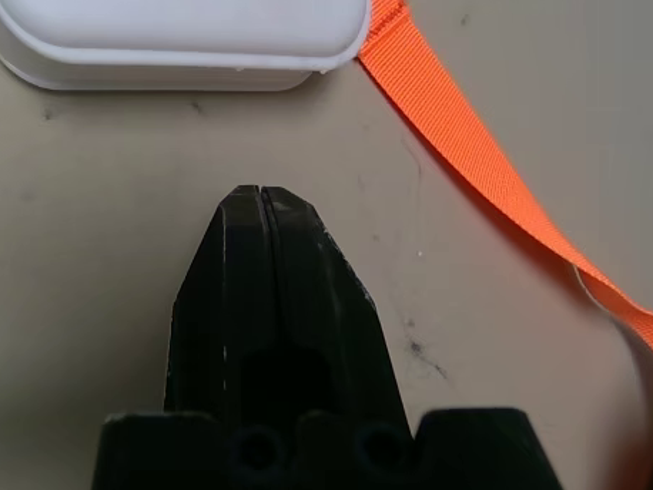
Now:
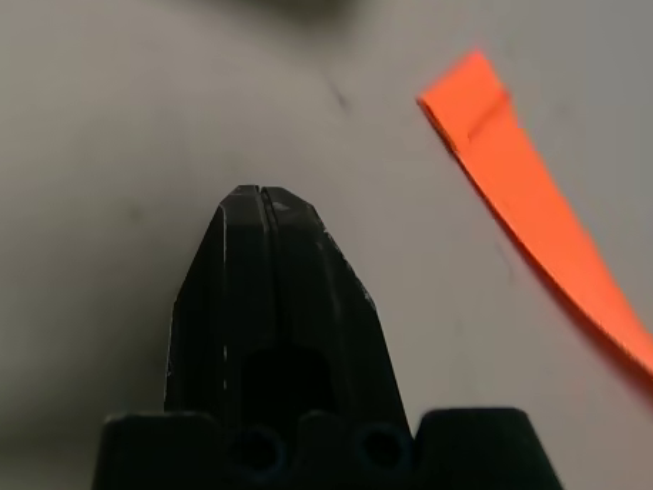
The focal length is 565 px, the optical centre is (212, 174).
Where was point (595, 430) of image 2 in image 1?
[507, 300]
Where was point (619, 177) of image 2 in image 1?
[520, 74]
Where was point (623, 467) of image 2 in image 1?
[533, 332]
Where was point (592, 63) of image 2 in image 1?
out of view
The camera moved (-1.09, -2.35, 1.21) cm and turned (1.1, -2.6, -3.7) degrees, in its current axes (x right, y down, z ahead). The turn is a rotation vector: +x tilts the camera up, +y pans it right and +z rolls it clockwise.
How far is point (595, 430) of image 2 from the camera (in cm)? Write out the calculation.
Same point in image 1: (507, 300)
Lens distortion: small
Corrected for the turn = (507, 300) rotated by (-1.1, 2.6, 3.7) degrees = (533, 335)
Parallax in y = 335 - 430 = -95 px
Pixels from centre = 335 - 174 = 161 px
Depth = (focal length * move down - pixels from centre * move ahead) / parallax = (565 * (-2.35) - 161 * 1.21) / (-95) = (-1327.75 - 194.81) / (-95) = -1522.56 / (-95) = 16.0 cm
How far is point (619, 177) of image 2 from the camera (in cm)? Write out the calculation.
Same point in image 1: (520, 74)
Lens distortion: small
Corrected for the turn = (520, 74) rotated by (-1.1, 2.6, 3.7) degrees = (559, 104)
Parallax in y = 104 - 177 = -73 px
Pixels from centre = 104 - 174 = -70 px
Depth = (focal length * move down - pixels from centre * move ahead) / parallax = (565 * (-2.35) - (-70) * 1.21) / (-73) = (-1327.75 - (-84.7)) / (-73) = -1243.05 / (-73) = 17.0 cm
